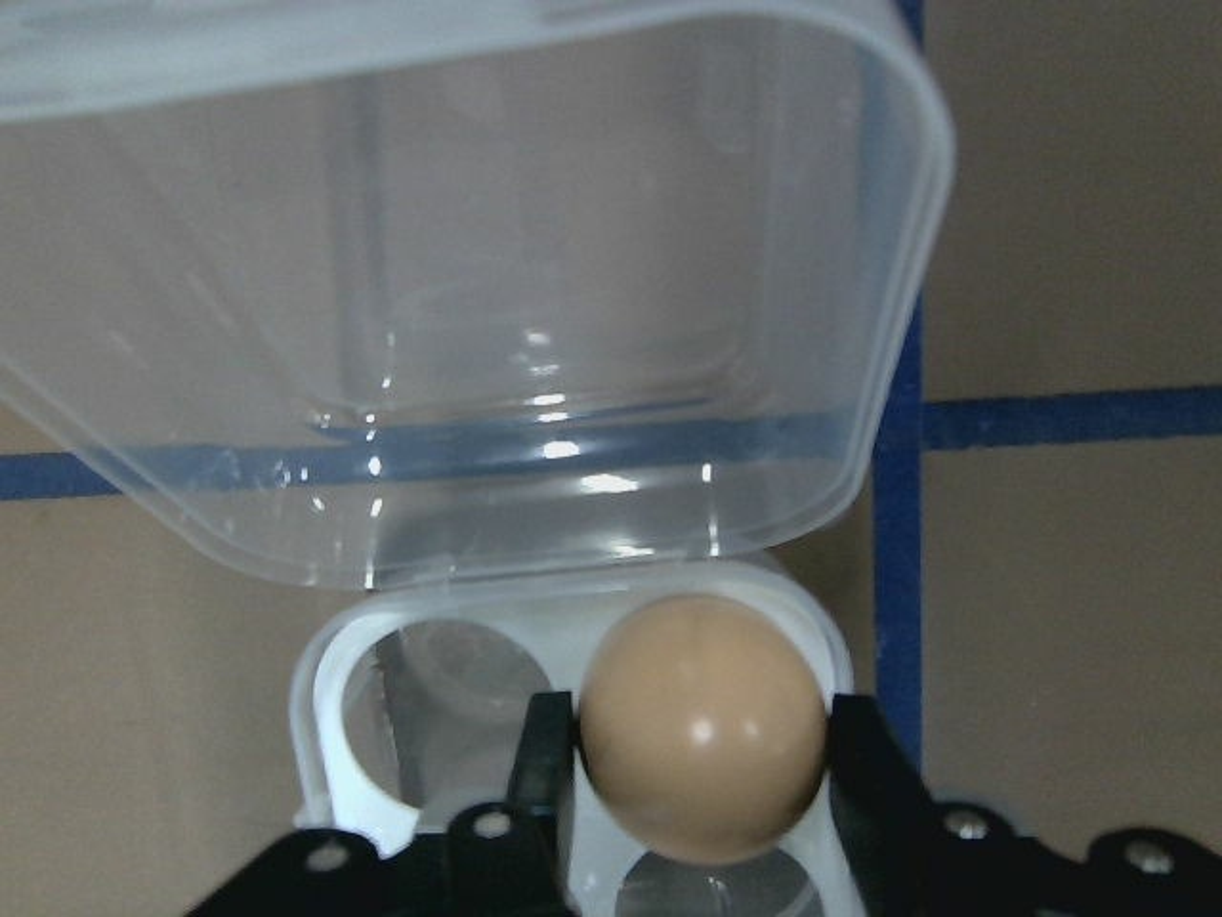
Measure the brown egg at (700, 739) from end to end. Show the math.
True size ~ 4.1 cm
Opposite edges: (685, 860), (718, 596)
Apparent size = sqrt((718 - 685)**2 + (860 - 596)**2) = 266 px
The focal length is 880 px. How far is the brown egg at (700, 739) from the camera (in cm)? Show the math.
Distance = focal length * true size / apparent size = 880 * 4.1 / 266 = 13.6 cm
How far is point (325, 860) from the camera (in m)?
0.102
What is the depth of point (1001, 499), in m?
0.181
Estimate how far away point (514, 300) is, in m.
0.176
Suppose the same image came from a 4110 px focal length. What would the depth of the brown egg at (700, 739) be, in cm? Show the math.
Distance = focal length * true size / apparent size = 4110 * 4.1 / 266 = 63.3 cm
